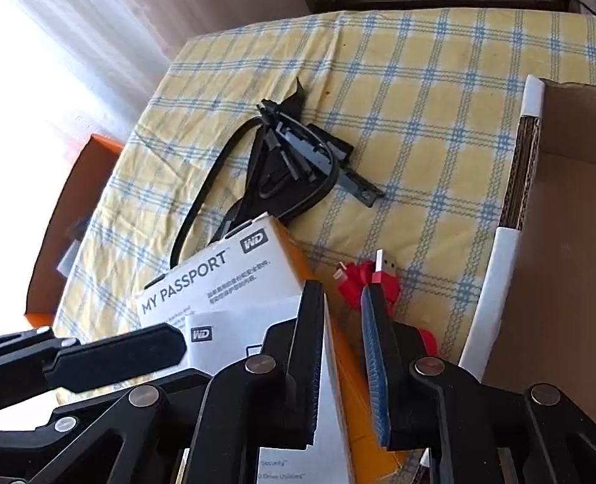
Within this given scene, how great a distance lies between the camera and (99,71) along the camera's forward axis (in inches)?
17.38

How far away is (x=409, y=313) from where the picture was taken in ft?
0.627

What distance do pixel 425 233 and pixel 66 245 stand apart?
1.666 ft

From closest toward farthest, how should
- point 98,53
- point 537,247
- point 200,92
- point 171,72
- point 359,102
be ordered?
point 537,247
point 359,102
point 200,92
point 171,72
point 98,53

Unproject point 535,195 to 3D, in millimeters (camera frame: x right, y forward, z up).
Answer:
(128, 176, 22)

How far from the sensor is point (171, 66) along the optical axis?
36.9 centimetres

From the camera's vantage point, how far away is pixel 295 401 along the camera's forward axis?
76mm

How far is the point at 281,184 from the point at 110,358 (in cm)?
15.1

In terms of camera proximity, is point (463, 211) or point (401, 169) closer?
point (463, 211)

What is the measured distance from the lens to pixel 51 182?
0.486 metres

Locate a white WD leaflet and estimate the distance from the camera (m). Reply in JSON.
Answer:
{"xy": [311, 456], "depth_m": 0.140}

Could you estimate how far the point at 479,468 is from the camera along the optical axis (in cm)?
5.1

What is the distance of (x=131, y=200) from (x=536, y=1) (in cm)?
60.9

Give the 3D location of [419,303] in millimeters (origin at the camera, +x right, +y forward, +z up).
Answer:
(63, 191, -33)

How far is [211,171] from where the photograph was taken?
0.900 ft

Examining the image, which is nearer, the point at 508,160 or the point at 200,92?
the point at 508,160

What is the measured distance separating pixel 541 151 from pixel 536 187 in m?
0.023

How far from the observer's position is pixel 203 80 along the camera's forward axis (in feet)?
1.095

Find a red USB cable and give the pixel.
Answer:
(379, 276)
